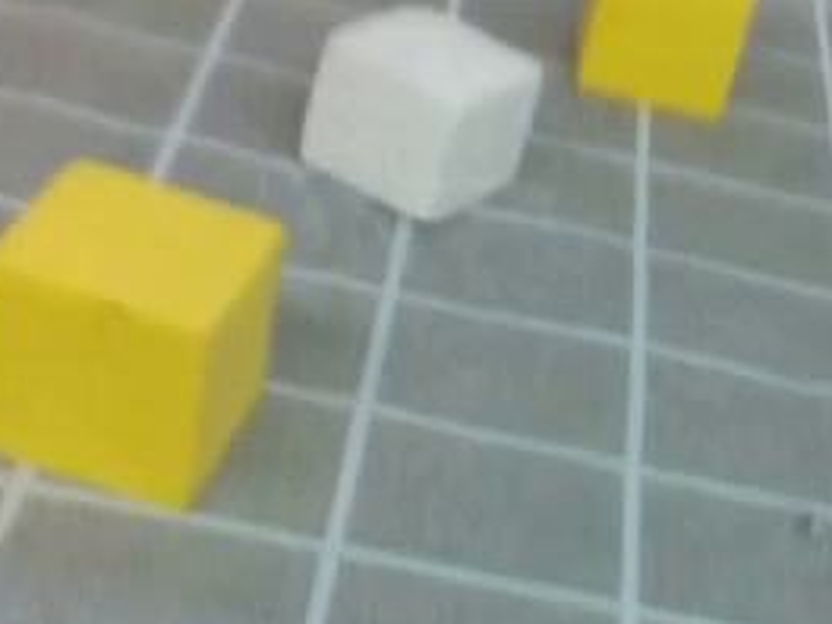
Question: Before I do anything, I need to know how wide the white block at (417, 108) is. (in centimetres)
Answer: 4.8 cm

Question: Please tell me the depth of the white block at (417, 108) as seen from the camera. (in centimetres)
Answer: 38.2 cm

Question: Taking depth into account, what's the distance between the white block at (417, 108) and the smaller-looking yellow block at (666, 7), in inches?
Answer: 3.8 in

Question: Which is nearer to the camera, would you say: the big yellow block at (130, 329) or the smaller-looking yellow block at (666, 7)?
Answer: the big yellow block

